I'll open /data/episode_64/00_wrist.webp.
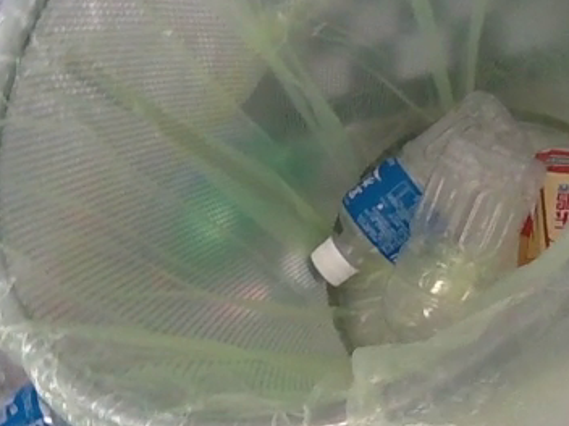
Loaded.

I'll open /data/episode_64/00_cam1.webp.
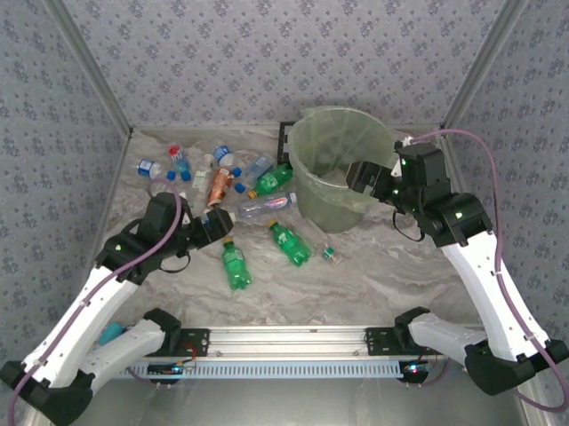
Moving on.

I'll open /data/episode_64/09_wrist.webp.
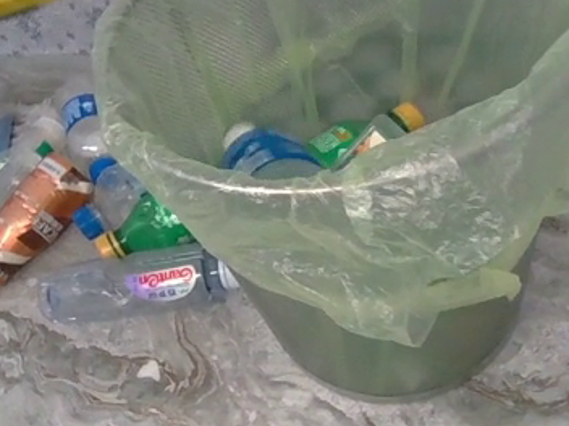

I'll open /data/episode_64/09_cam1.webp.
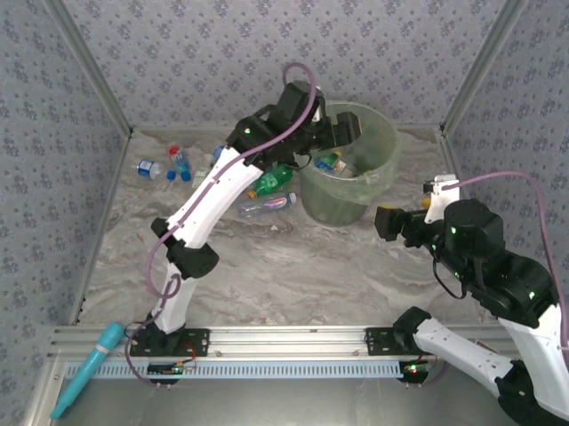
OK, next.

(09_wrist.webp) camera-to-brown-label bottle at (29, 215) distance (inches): 24.7
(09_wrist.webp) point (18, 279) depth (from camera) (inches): 25.4
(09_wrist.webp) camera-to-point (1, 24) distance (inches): 35.9
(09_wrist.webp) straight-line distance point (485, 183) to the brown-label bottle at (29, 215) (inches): 20.2
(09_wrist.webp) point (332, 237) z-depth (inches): 10.0
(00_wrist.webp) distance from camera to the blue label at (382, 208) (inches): 16.3
